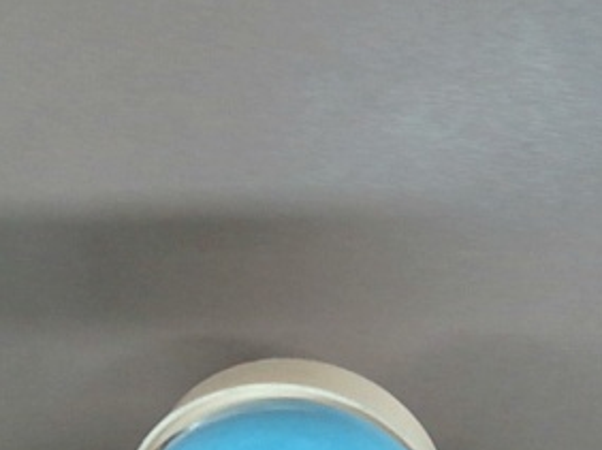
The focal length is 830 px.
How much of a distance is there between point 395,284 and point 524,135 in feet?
0.165

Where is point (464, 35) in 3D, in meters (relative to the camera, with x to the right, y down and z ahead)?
(0.041, -0.048, 0.207)

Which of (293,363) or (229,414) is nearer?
(229,414)

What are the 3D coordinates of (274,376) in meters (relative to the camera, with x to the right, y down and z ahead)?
(-0.005, 0.028, 0.151)

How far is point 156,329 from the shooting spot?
0.217m

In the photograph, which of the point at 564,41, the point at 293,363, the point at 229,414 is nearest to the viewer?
the point at 229,414

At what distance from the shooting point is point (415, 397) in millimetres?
214

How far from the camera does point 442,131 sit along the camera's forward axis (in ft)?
0.685

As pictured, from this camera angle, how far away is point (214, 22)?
0.211 m

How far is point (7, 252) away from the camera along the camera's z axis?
0.713 feet

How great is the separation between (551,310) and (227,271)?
0.084m

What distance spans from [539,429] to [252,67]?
0.119 meters

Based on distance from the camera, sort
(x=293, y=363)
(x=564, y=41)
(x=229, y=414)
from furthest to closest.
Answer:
(x=564, y=41)
(x=293, y=363)
(x=229, y=414)

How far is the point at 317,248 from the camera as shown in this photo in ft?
0.698

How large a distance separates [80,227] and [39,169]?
0.018 m

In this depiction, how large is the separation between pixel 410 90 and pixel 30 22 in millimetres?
98

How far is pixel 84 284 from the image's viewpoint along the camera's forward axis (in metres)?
0.217

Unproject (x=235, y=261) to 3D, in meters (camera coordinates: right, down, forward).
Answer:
(-0.017, 0.009, 0.214)

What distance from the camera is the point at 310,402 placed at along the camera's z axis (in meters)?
0.140

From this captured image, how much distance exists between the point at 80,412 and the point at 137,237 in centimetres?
4.9

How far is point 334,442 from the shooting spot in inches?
5.05

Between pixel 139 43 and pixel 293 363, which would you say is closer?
pixel 293 363

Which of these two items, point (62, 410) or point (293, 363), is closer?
point (293, 363)
